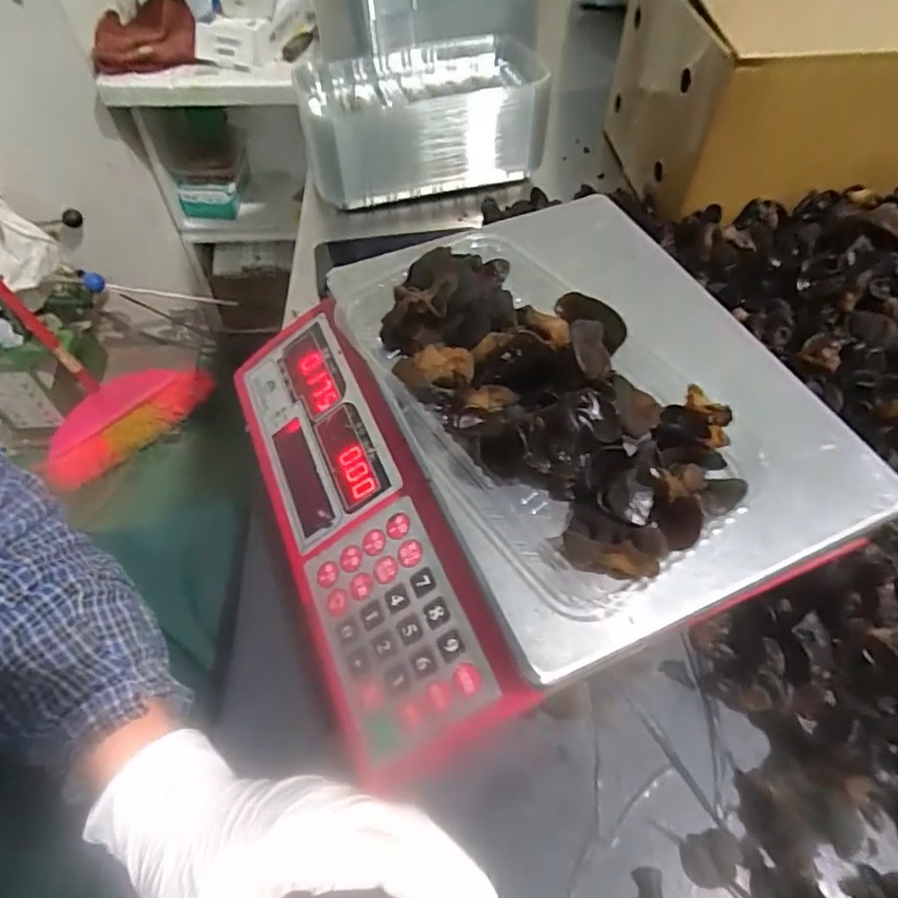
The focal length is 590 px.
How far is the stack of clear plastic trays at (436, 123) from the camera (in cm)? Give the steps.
Edge pixels: (303, 137), (549, 96)
Real span ~ 25.8 cm
Span in the image = sqrt((549 - 303)**2 + (137 - 96)**2) = 249 px
Distance from the camera = focal length * real span / span in the image = 590 * 25.8 / 249 = 61.1 cm
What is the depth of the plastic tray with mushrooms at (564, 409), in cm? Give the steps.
Edge pixels: (357, 263), (650, 578)
Real span ~ 23.0 cm
Span in the image = sqrt((650 - 357)**2 + (578 - 263)**2) = 430 px
Distance from the camera = focal length * real span / span in the image = 590 * 23.0 / 430 = 31.6 cm
